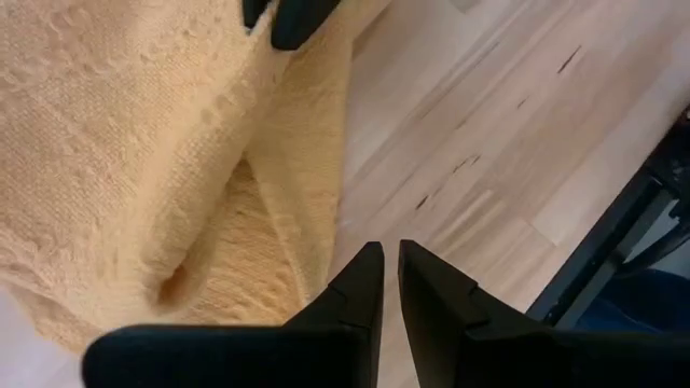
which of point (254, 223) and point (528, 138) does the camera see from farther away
That would be point (528, 138).
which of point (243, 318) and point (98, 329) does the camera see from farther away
That would be point (243, 318).
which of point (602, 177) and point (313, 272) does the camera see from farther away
That would be point (602, 177).
